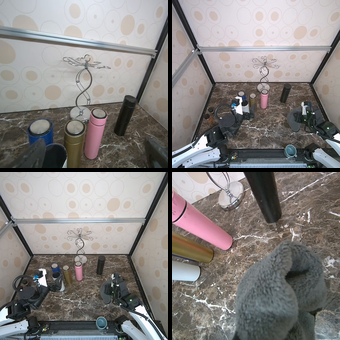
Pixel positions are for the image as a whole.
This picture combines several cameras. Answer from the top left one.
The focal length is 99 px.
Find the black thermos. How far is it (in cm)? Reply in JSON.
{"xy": [126, 118], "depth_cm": 51.2}
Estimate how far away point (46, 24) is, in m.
0.48
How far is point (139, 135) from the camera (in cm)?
59.5
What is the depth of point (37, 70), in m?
0.57
